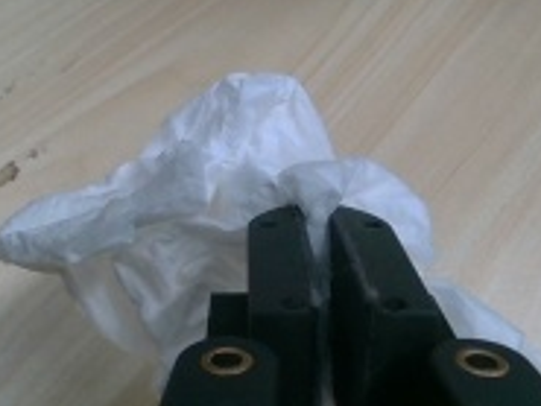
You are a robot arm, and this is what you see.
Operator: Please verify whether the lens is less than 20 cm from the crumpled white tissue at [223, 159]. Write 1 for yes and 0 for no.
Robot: 1
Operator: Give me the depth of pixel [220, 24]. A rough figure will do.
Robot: 22 cm
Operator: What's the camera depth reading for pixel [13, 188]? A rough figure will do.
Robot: 17 cm
